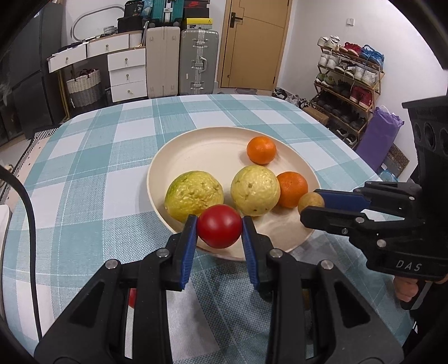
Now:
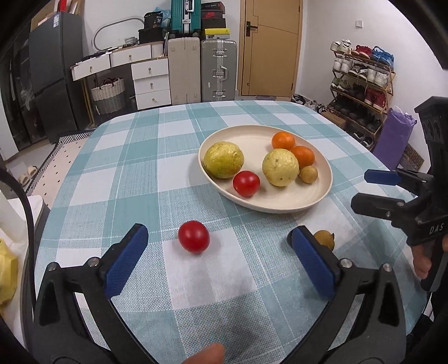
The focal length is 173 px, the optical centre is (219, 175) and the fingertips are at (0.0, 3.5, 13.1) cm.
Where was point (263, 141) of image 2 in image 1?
[237, 147]
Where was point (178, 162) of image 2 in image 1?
[130, 177]
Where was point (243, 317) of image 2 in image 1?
out of view
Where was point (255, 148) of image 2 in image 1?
[226, 156]
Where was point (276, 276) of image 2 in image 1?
[243, 335]
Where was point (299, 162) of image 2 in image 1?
[281, 188]
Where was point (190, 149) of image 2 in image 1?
[145, 159]
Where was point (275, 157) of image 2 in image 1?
[248, 181]
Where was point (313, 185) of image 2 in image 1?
[296, 211]
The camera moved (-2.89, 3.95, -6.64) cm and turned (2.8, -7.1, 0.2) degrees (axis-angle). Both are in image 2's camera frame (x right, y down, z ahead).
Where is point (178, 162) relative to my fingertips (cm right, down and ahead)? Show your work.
In image 1: (130, 177)
Lens distortion: too large to triangulate
Depth by eye ≈ 31.5 cm
Right of the camera = (x - centre x) × depth / focal length = (178 - 219) × 31.5 / 173 = -7.5 cm
Down from the camera = (y - centre y) × depth / focal length = (162 - 175) × 31.5 / 173 = -2.4 cm
Offset = (right, down, depth) - fingertips = (-7.5, -2.4, 31.5) - (0.0, 3.5, 13.1) = (-7.5, -5.9, 18.4) cm
If I closed now, would that point be between the fingertips? no
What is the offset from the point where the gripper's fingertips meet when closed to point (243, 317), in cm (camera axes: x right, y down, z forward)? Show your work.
In image 1: out of view, so can't triangulate
Depth by eye ≈ 12.8 cm
Right of the camera ≈ 2.4 cm
Down from the camera ≈ 14.2 cm
Offset = (right, down, depth) - fingertips = (2.4, 14.2, 12.8) - (0.0, 3.5, 13.1) = (2.4, 10.7, -0.3) cm
If I closed now, would that point be between the fingertips? no
